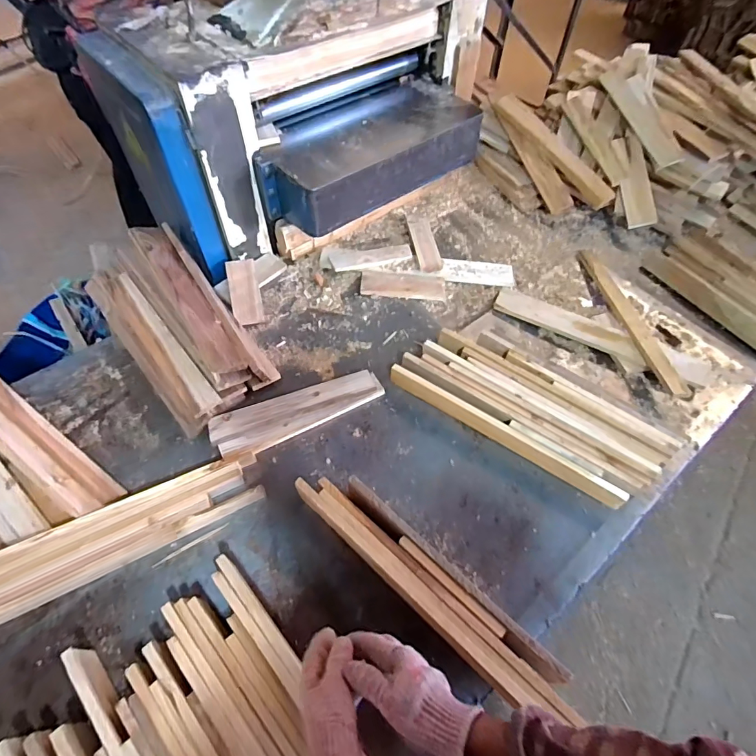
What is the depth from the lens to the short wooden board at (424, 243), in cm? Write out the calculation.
Edges: (415, 214), (433, 273)
Real span across the line of sight ≈ 16.6 cm
Span in the image = √((433 − 415)² + (273 − 214)²) = 62 px
Focal length ≈ 440 px
Distance = focal length × real span / span in the image = 440 × 16.6 / 62 = 117.8 cm
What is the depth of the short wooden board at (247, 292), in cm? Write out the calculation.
Edges: (238, 260), (251, 325)
Real span across the line of sight ≈ 16.0 cm
Span in the image = √((251 − 238)² + (325 − 260)²) = 66 px
Distance = focal length × real span / span in the image = 440 × 16.0 / 66 = 106.7 cm
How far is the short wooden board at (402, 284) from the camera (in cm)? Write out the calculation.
Edges: (360, 282), (445, 288)
Real span across the line of sight ≈ 21.1 cm
Span in the image = √((445 − 360)² + (288 − 282)²) = 85 px
Distance = focal length × real span / span in the image = 440 × 21.1 / 85 = 109.2 cm
